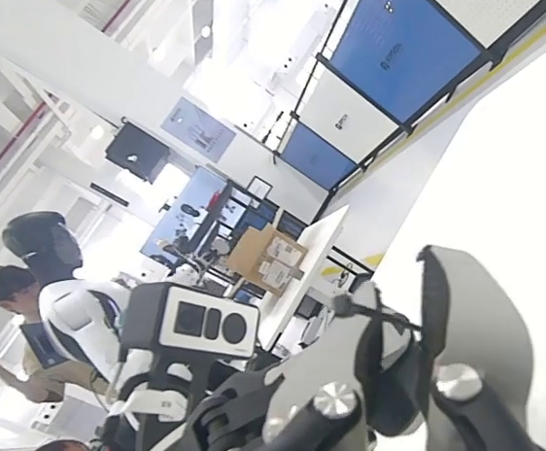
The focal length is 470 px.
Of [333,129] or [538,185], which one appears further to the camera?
[333,129]

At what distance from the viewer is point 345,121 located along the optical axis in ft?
14.53

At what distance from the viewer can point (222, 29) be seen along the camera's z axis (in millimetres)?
6366

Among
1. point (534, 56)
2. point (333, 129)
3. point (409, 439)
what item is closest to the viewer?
point (409, 439)

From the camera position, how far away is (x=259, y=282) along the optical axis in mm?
1755

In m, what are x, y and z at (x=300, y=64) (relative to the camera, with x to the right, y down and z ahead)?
(0.467, -1.998, 5.995)

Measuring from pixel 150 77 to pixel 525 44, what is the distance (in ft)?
12.16

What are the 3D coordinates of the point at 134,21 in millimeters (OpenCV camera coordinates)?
(-1478, -2374, 6354)

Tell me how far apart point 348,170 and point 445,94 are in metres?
1.79

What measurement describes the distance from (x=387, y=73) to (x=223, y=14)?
340.3cm

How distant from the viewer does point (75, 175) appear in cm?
661.0

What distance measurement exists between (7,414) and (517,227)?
7435 millimetres

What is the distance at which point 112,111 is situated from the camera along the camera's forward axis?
499.9 cm

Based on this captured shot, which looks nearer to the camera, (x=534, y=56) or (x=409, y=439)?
(x=409, y=439)

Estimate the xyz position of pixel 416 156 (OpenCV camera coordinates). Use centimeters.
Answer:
(112.6, -53.4, 329.6)

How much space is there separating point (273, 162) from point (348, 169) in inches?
34.79

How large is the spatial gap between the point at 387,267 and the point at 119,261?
227.76 inches

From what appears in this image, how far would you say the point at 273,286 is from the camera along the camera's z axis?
1.75 meters

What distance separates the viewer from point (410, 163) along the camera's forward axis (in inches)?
131.25

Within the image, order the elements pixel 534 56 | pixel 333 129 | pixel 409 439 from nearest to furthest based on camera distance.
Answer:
1. pixel 409 439
2. pixel 534 56
3. pixel 333 129

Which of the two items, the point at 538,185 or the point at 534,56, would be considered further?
the point at 534,56

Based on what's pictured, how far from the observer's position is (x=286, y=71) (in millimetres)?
6026

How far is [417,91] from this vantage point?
3.55m
